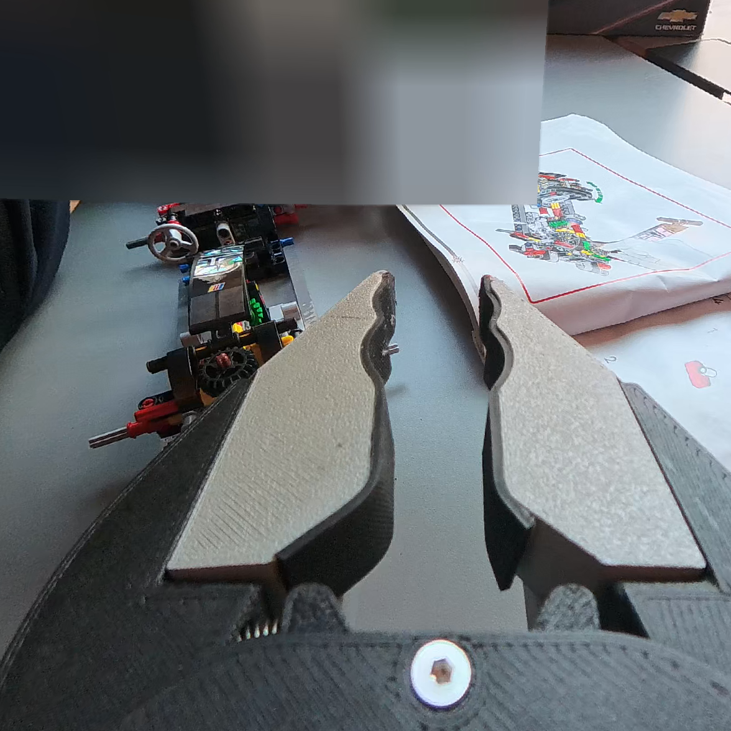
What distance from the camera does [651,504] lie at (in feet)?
0.221

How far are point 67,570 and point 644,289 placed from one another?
23.7cm

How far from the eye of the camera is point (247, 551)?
7.0 centimetres

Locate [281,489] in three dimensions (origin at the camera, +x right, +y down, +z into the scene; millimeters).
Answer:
(-11, 18, 77)

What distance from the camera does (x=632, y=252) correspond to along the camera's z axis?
0.248m

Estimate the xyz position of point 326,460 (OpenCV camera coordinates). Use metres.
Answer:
(-0.005, 0.014, 0.081)

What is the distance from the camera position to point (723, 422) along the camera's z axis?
7.34 inches

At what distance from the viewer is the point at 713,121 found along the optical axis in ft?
1.237

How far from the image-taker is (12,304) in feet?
1.021

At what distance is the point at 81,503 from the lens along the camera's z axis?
231 mm

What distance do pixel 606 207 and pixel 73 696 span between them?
322 millimetres

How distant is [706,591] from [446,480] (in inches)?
5.68

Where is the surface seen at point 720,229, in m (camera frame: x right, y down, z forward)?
(0.200, -0.076, 0.246)

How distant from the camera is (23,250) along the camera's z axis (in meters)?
0.310

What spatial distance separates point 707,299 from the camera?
233 millimetres
